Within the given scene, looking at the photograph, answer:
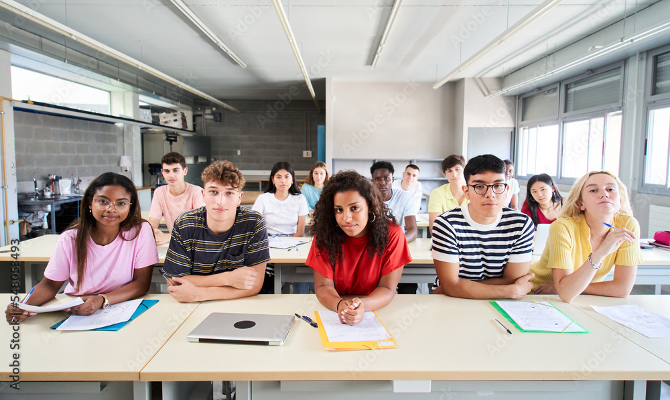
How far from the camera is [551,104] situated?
6.43 m

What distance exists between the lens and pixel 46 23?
10.2ft

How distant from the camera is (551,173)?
6.52 meters

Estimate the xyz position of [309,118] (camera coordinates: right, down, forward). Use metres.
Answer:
(-0.71, -2.26, 10.01)

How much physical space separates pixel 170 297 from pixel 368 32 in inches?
174

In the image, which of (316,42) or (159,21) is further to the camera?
(316,42)

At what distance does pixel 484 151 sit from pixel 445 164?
15.3 feet

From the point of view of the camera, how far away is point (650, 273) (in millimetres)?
2408

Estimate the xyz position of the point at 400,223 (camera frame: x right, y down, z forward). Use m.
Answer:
(0.60, 0.21, 3.27)

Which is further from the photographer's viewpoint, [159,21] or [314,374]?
[159,21]

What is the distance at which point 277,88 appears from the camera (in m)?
8.50

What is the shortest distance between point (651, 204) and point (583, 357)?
4.38m

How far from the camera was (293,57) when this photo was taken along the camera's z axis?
6066 millimetres

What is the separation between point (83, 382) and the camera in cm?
117

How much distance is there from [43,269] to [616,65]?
670cm

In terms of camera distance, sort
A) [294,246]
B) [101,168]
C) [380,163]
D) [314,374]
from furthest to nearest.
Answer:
[101,168]
[380,163]
[294,246]
[314,374]

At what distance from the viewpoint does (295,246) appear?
2805 millimetres

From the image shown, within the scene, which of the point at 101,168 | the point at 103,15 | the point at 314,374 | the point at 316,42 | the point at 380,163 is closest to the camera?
the point at 314,374

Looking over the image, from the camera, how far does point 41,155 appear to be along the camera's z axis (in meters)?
4.97

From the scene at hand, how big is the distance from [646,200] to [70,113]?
7.46m

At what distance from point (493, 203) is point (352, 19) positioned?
3601mm

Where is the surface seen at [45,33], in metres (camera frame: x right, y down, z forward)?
(-3.80, -2.19, 4.75)

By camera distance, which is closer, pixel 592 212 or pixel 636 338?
pixel 636 338
